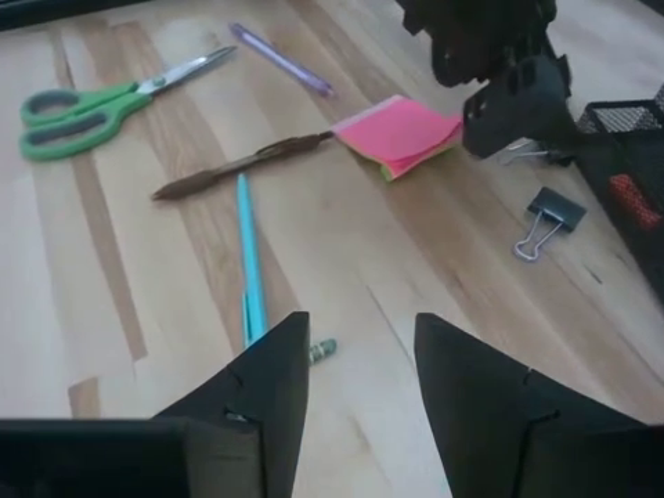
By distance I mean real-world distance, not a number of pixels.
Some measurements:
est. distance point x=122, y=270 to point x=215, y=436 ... 269 mm
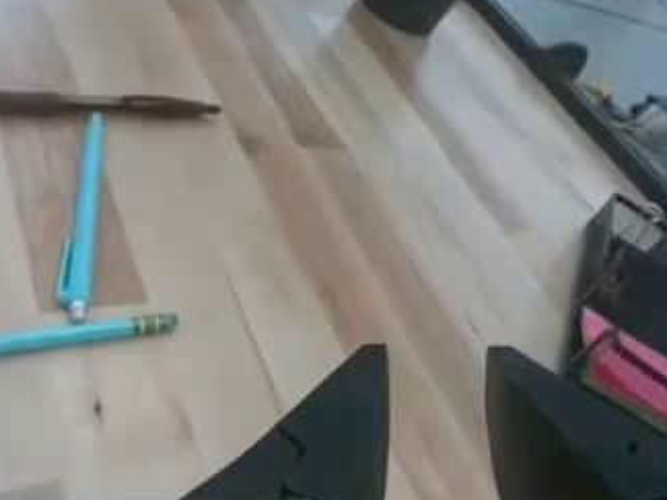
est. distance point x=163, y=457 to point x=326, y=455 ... 217 mm
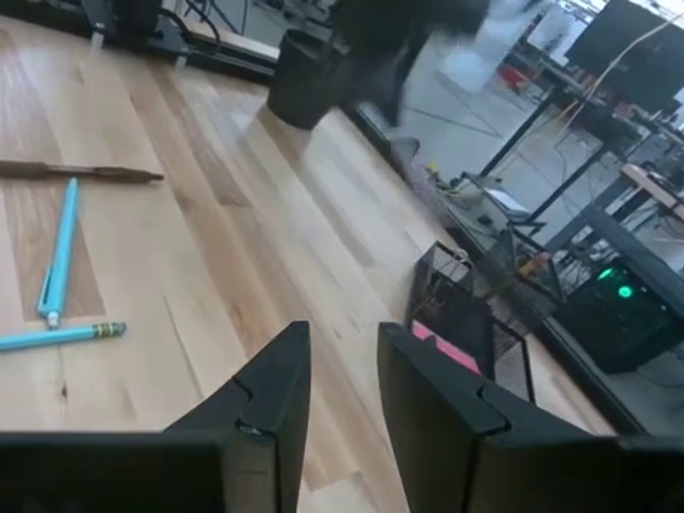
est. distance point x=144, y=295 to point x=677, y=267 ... 3272 mm
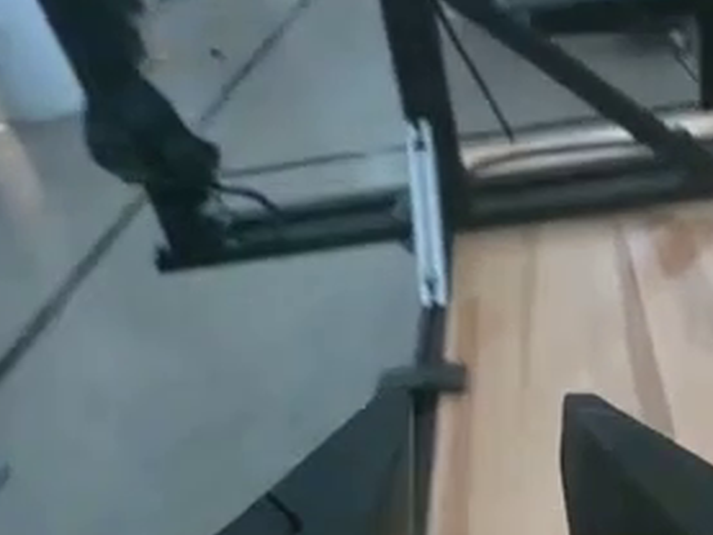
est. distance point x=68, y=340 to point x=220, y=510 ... 991 mm
